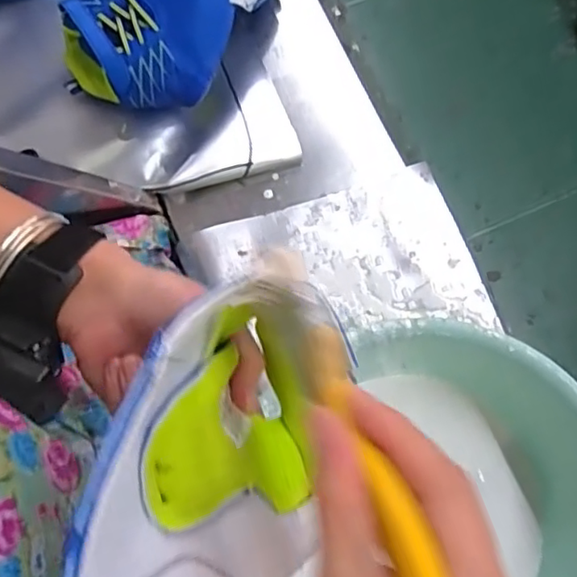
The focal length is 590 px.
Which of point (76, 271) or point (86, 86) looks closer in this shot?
point (76, 271)

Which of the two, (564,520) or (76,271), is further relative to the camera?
(564,520)

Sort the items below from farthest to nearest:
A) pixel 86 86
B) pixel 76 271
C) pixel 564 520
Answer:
pixel 86 86
pixel 564 520
pixel 76 271

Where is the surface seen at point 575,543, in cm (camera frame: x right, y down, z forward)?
(23.8, 21.1, 47.6)

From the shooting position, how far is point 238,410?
1.050ft

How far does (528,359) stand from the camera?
1.433 feet

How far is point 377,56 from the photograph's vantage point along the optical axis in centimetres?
64.5

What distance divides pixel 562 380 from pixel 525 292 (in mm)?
183

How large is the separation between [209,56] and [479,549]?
19.35 inches

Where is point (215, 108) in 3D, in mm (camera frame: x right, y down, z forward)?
(-73, -184, 598)

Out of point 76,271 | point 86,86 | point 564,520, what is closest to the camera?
point 76,271

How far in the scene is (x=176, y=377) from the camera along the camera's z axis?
271 millimetres

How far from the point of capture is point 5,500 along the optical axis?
24.1 centimetres

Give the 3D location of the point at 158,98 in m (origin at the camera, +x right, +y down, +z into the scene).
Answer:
(-0.124, -0.183, 0.568)

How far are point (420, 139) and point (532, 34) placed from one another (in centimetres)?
18.9

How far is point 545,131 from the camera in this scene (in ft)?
2.04

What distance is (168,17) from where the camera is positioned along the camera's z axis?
532mm

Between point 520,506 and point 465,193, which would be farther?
point 465,193

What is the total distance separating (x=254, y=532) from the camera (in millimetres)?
296

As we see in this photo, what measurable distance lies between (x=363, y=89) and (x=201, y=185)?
0.21 m

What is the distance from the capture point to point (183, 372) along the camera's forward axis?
0.905 feet

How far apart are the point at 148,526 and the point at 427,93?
1.754ft

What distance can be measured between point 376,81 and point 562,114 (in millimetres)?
209
